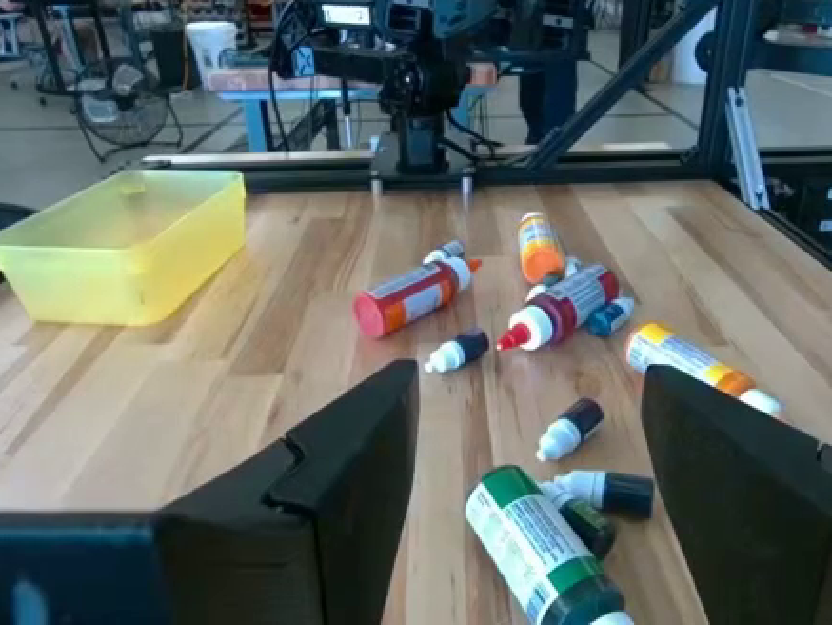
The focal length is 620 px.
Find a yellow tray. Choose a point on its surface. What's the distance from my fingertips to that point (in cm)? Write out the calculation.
Where the fingertips would meet: pixel (542, 395), depth ~ 11.0 cm
Yellow tray: pixel (111, 256), depth ~ 43.0 cm
Forward = object depth - fingertip depth = 43.0 - 11.0 = 32.0 cm
Right of the fingertips ~ -27.3 cm
Down from the fingertips ~ -4.1 cm
Total distance = sqrt(forward**2 + right**2 + down**2) = sqrt(32.0**2 + (-27.3)**2 + (-4.1)**2) = 42.3 cm
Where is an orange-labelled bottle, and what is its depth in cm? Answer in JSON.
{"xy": [543, 256], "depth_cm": 51.4}
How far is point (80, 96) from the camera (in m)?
4.351
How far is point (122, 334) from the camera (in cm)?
45.9
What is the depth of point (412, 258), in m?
0.579
